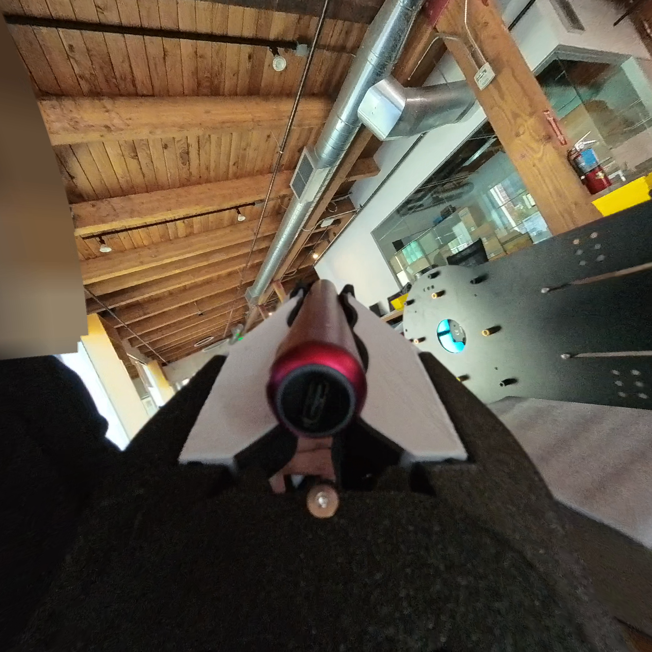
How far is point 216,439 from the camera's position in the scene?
67 mm

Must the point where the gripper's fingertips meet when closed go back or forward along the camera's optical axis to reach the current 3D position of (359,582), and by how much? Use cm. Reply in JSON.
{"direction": "back", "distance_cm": 11.0}

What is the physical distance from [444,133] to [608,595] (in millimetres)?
5085

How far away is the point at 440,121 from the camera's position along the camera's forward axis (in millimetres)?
3240

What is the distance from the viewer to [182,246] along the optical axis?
4.515m

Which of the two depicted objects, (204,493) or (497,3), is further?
(497,3)

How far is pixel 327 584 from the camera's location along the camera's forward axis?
42mm

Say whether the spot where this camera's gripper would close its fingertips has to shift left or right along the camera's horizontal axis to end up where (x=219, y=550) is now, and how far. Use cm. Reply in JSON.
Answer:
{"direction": "left", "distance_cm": 1.7}

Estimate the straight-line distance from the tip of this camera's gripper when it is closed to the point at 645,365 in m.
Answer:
0.214

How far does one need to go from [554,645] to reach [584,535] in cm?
15.4

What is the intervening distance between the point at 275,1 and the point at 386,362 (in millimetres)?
2920

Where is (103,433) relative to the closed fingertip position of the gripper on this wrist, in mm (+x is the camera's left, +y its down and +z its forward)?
(210, 117, 106)

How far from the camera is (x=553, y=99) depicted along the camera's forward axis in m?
3.046

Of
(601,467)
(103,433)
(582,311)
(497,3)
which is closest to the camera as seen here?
(601,467)

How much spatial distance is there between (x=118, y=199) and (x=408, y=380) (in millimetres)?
4271

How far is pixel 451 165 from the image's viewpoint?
4.223 m

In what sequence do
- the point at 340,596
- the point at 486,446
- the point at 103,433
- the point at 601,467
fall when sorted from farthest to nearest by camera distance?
the point at 103,433
the point at 601,467
the point at 486,446
the point at 340,596

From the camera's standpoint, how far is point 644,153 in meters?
3.350

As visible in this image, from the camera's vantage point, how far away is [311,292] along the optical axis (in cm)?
13.9

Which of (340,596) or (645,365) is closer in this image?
(340,596)

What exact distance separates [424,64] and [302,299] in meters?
4.861

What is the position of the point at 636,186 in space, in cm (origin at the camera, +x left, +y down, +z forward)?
(-133.4, -59.7, 117.5)

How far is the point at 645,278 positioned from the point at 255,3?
2800 mm

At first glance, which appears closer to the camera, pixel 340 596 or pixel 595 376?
pixel 340 596

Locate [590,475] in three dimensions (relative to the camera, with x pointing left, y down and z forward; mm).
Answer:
(-156, 88, 162)

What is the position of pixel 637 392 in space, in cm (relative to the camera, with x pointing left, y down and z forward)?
(-21.0, 4.5, 18.5)

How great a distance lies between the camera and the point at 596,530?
0.448 ft
